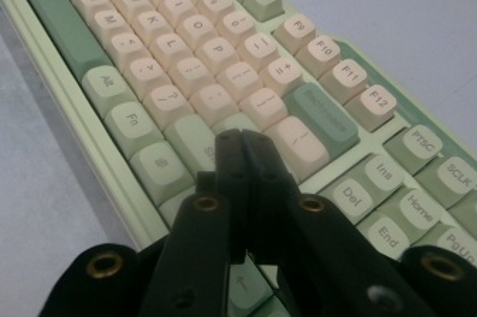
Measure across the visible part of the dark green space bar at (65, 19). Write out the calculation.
Physical size ≈ 1.7 cm
Edge pixels: (47, 31), (77, 12)
Size in the image = √((77 - 47)² + (31 - 12)²) = 36 px
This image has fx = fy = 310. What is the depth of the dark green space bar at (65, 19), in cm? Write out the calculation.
Depth = focal length · physical size / size in the image = 310 · 1.7 / 36 = 14.6 cm
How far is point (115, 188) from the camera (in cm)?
12.1
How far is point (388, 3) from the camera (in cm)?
26.6
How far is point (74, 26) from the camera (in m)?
0.150
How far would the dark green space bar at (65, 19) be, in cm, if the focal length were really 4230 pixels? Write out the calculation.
Depth = focal length · physical size / size in the image = 4230 · 1.7 / 36 = 199.8 cm
